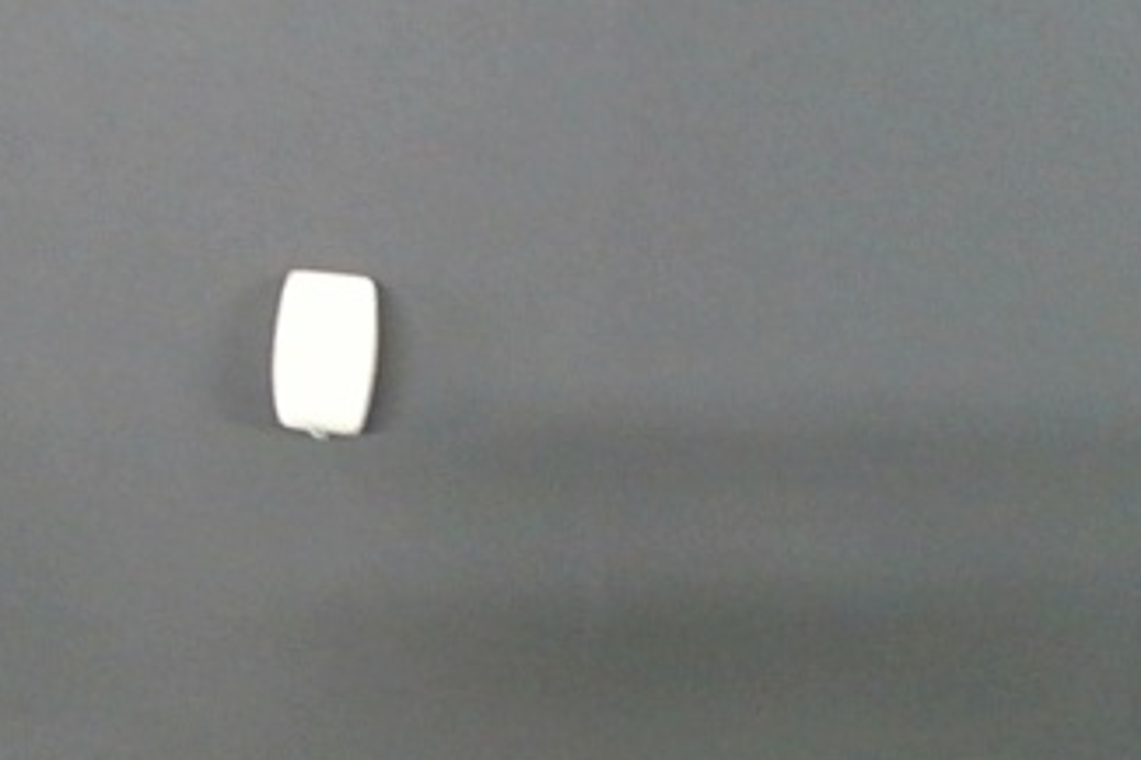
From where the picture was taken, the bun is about 20 inches away.
